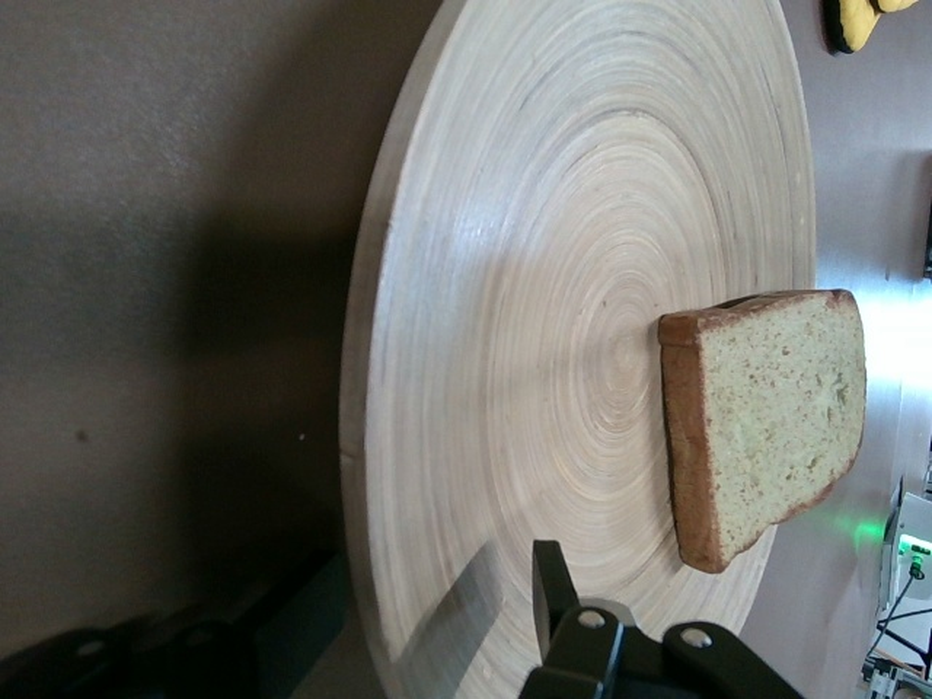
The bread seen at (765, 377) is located 7.1 inches from the end effector's fingertips.
